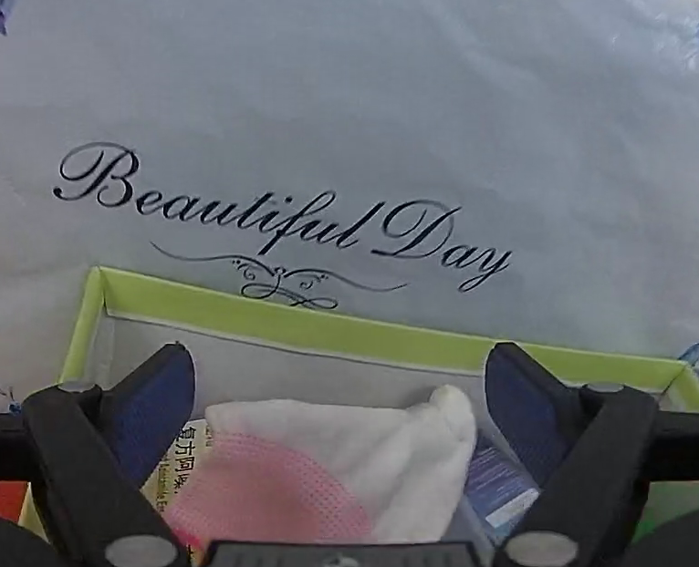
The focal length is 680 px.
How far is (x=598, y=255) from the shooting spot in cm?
27.0

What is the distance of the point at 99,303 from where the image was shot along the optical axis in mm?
240

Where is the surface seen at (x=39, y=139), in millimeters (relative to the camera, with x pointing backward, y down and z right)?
(-211, -47, -106)

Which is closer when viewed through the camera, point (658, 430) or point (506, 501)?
point (658, 430)

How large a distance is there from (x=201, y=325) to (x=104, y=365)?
0.141 ft

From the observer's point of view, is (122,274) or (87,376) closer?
(87,376)

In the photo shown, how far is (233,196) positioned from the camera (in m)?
0.234

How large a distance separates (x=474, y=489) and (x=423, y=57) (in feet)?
0.570

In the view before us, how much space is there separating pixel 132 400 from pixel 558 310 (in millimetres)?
213

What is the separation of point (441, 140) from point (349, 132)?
33mm

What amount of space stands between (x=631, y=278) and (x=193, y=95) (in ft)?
0.648

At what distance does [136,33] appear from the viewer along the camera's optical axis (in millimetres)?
195

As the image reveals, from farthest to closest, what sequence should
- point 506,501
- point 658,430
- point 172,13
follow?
point 506,501
point 172,13
point 658,430

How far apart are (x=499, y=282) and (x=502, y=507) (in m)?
0.094

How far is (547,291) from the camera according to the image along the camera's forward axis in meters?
0.277

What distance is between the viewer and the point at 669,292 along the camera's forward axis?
289 mm

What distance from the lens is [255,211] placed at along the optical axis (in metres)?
0.240

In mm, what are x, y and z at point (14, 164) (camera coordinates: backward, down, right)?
(-215, -39, -118)

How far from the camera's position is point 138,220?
235 millimetres

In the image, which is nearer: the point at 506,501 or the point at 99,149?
the point at 99,149

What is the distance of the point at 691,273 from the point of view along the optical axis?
0.284 m

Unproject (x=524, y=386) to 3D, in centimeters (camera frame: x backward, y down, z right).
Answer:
(-12.6, 2.0, 3.3)

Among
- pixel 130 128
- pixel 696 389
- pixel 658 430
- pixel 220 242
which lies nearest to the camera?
pixel 658 430
